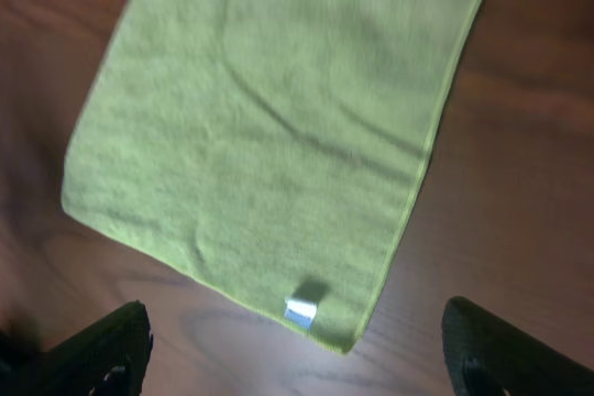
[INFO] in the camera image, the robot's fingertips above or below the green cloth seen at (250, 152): Below
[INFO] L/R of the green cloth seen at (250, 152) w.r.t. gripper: Left
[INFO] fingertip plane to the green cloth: 170 mm
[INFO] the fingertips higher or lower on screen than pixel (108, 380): Higher
